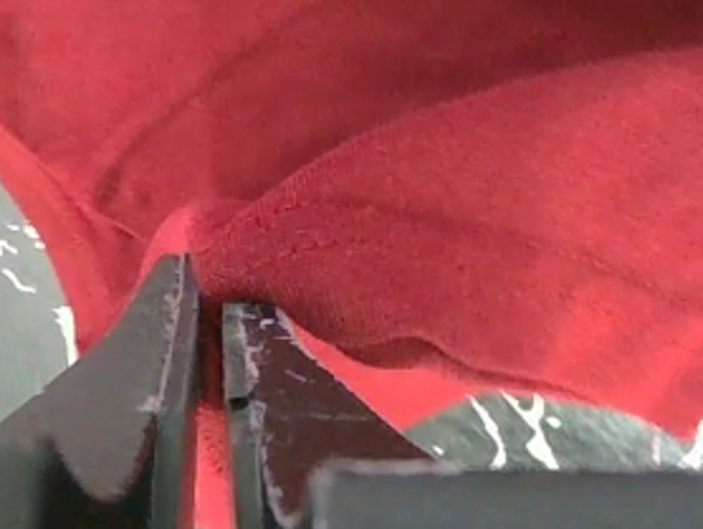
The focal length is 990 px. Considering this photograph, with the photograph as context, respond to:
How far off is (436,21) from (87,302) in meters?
0.157

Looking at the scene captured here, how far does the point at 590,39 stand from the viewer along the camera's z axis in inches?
10.86

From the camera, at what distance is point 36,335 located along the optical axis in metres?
0.369

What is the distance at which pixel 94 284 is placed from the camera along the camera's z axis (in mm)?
341

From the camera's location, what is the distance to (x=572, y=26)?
10.85 inches

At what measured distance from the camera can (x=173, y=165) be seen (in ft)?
1.036

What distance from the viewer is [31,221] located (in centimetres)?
33.9

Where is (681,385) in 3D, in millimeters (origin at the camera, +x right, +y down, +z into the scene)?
(73, 27, 236)

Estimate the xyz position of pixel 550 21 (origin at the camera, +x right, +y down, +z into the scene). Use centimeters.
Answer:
(5.5, -6.8, 27.7)

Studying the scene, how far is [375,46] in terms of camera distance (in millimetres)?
289

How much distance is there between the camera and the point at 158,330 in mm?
110

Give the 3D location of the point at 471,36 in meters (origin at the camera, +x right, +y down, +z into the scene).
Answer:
(0.034, -0.065, 0.282)

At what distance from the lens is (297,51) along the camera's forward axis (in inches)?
11.56
